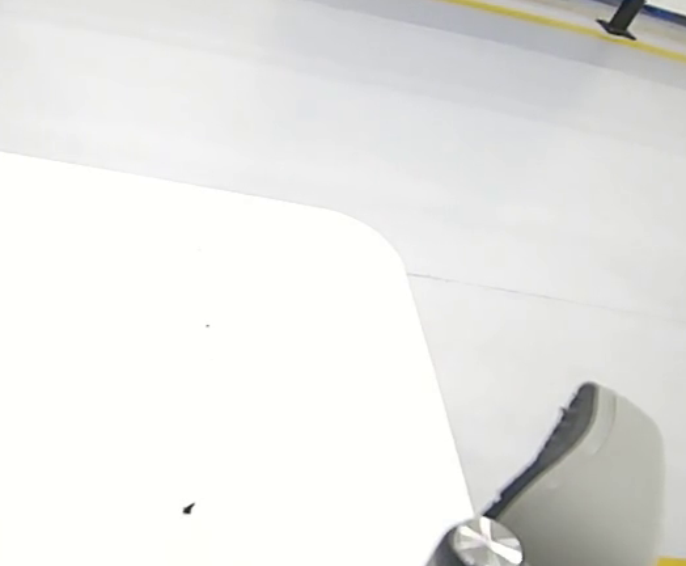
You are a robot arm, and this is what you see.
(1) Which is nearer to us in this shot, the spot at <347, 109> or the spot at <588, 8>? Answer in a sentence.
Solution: The spot at <347, 109> is nearer the lens.
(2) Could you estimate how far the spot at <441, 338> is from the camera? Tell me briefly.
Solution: About 1.42 m from the camera.
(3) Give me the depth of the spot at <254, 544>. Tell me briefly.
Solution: Around 0.25 m.
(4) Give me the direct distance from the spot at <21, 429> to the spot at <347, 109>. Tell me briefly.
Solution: Just about 1.79 m.
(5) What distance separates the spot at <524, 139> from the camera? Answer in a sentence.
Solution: The depth is 2.17 m.
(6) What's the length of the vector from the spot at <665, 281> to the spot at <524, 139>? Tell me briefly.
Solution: Around 0.59 m.
